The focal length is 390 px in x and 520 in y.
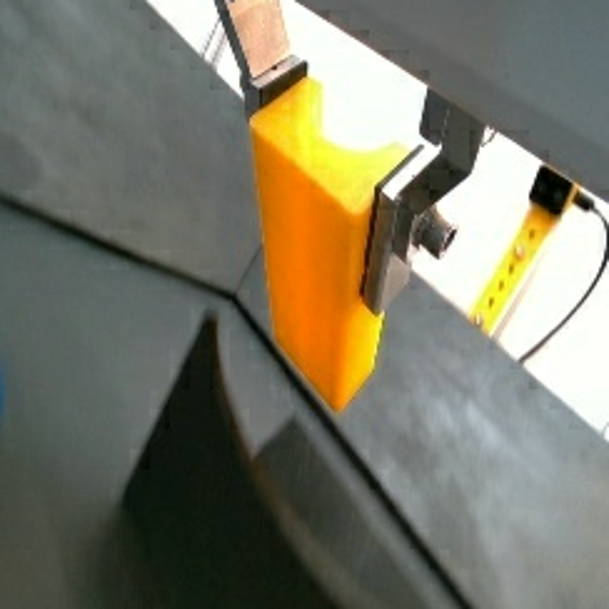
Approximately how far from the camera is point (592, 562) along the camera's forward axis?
12.00 inches

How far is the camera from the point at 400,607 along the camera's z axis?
191 millimetres

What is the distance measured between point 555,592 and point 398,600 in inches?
7.20

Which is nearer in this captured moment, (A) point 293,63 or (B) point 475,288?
(A) point 293,63

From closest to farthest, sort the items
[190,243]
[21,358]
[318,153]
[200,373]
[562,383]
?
1. [318,153]
2. [200,373]
3. [21,358]
4. [190,243]
5. [562,383]

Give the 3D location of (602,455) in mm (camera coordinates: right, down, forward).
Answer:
(274, 104, 356)

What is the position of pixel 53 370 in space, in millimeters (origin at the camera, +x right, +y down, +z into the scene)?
(-129, 26, 198)

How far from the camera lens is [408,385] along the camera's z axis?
15.60 inches

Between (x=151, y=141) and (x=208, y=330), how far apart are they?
0.934 ft

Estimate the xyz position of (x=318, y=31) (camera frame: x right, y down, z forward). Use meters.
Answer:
(0.027, -0.394, 0.753)

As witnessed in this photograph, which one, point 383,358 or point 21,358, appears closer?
point 21,358

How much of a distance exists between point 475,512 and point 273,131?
306mm

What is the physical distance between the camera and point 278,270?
159 mm

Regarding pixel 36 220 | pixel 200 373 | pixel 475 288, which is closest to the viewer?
pixel 200 373

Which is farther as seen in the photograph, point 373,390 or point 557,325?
point 557,325

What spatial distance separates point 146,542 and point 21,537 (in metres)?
0.045

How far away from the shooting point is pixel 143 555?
158 millimetres

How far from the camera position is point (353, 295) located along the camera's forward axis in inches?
5.22

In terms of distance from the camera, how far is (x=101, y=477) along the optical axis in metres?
0.171

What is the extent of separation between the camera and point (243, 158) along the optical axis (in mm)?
503

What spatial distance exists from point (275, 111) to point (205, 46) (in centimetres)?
94.3

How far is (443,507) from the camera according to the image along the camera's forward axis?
0.327 metres

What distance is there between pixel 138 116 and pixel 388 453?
13.25 inches
